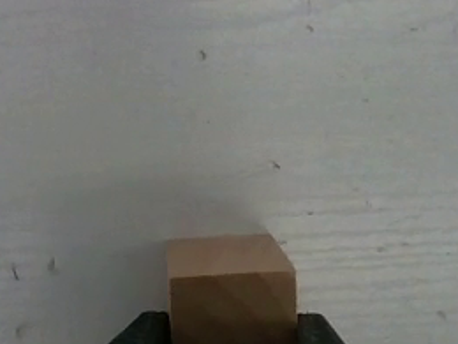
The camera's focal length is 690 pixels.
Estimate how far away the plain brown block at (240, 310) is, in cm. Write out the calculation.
Physical size: about 2.5 cm
Endpoints: (170, 316), (296, 307)
Size in the image = sqrt((296 - 170)^2 + (316 - 307)^2) = 126 px
Depth = focal length * physical size / size in the image = 690 * 2.5 / 126 = 13.7 cm
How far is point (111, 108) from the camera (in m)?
0.140
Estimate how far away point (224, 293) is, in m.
0.133
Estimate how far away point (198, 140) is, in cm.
14.5
